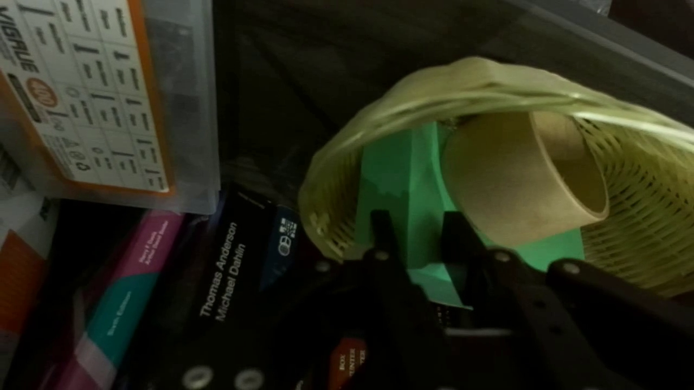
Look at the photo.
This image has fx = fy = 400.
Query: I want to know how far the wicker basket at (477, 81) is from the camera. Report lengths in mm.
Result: 118 mm, roughly.
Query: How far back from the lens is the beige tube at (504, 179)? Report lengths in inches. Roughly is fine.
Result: It's 6 in away.
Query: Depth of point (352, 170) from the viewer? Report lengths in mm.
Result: Somewhere near 185 mm.
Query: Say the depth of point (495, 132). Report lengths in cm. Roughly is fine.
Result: Maybe 16 cm.
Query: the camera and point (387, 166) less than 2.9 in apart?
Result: no
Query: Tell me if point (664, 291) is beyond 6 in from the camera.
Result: yes
